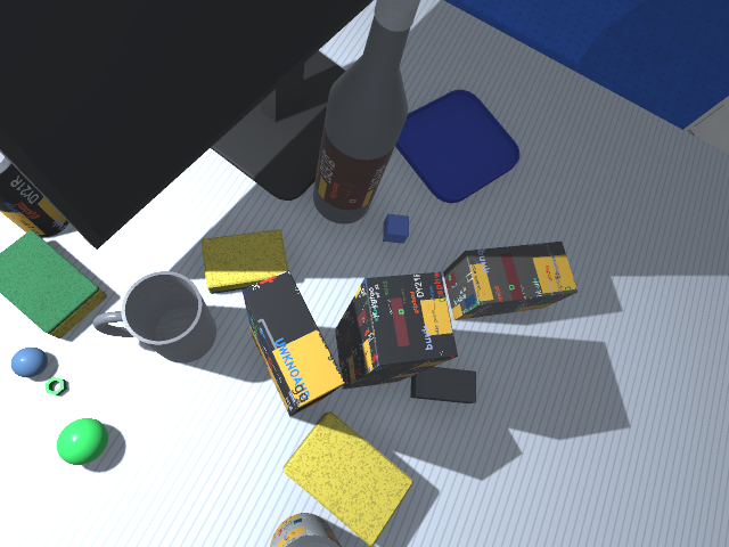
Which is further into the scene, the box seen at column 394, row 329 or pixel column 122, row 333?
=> pixel column 122, row 333
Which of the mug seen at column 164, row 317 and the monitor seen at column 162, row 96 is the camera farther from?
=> mug
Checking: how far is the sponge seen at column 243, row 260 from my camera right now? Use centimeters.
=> 52.8
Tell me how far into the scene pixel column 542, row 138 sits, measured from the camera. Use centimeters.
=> 70.1
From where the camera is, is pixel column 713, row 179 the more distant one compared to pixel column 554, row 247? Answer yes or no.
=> Yes
